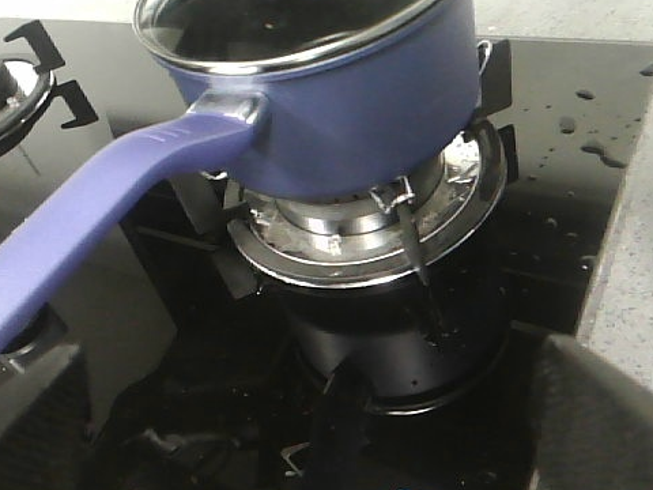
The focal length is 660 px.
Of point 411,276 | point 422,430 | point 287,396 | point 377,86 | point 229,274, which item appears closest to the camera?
point 377,86

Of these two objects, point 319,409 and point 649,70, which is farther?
point 649,70

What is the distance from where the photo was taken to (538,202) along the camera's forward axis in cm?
38.2

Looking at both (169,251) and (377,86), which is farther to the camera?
(169,251)

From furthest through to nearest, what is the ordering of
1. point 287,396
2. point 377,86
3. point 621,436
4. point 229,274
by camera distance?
point 229,274 > point 287,396 > point 377,86 > point 621,436

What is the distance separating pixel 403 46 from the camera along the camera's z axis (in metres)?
0.275

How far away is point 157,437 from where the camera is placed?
342 millimetres

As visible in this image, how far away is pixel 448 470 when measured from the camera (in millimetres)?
292

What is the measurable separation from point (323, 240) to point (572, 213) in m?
0.140

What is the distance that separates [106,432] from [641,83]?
0.380m

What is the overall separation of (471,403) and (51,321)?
26.4 cm

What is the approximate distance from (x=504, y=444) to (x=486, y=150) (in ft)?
0.609

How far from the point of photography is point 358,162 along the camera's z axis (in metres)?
0.307

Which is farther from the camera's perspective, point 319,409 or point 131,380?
point 131,380

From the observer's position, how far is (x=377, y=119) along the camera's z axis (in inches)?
11.55

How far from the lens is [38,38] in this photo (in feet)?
2.018

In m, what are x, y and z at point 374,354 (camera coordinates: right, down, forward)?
(0.024, 0.055, 0.341)

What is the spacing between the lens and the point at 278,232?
404mm

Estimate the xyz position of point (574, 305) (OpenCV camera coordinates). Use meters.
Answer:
(0.122, 0.029, 0.332)

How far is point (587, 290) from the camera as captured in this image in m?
0.337

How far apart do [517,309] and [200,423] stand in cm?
16.9

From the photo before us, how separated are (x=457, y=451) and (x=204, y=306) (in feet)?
0.560

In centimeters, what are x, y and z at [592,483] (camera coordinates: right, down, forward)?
(3.8, 3.4, 9.8)
